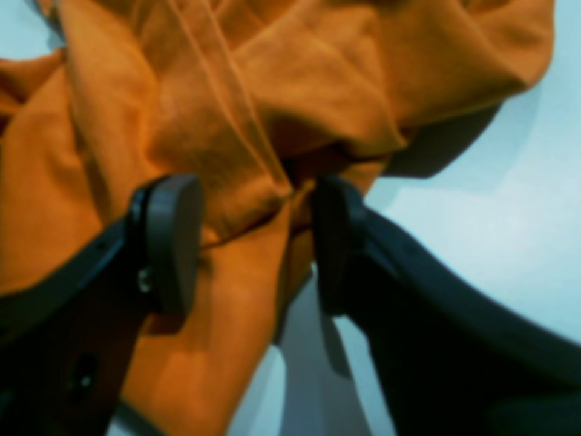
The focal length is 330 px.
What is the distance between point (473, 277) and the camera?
126 mm

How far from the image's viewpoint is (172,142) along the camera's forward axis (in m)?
0.114

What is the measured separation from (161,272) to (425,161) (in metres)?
0.113

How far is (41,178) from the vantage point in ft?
0.369

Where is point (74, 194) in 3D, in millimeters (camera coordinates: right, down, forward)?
(-79, -9, 113)

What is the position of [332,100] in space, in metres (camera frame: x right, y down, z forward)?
(0.014, -0.041, 0.118)

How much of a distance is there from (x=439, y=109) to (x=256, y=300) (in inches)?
3.63

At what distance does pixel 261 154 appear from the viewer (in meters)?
0.112

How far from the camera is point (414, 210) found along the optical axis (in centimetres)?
13.6

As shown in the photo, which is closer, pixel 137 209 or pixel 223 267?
pixel 137 209

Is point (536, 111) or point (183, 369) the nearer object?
point (183, 369)

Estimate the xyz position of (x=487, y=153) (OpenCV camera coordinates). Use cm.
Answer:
(7.9, -2.6, 14.4)

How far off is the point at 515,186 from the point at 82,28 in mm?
181

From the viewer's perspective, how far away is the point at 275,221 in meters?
0.117

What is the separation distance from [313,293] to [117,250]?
0.075 metres

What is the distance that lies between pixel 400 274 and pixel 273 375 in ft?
0.231

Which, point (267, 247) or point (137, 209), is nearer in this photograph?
point (137, 209)

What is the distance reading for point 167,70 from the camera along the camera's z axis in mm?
125

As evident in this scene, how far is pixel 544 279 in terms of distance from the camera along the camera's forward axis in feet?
0.408

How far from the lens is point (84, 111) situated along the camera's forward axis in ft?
0.383

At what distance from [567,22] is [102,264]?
217 millimetres
